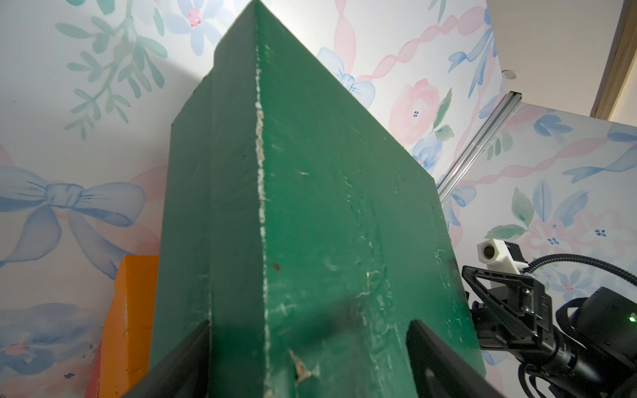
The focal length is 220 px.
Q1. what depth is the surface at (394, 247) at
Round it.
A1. The surface at (394, 247) sits about 6 in away.

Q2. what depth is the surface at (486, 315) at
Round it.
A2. The surface at (486, 315) sits about 12 in away.

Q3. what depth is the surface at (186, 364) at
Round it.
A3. The surface at (186, 364) sits about 3 in away.

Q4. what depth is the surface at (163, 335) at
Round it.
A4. The surface at (163, 335) sits about 4 in away.

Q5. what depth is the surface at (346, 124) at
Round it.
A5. The surface at (346, 124) sits about 6 in away.

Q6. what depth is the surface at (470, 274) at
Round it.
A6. The surface at (470, 274) sits about 11 in away.

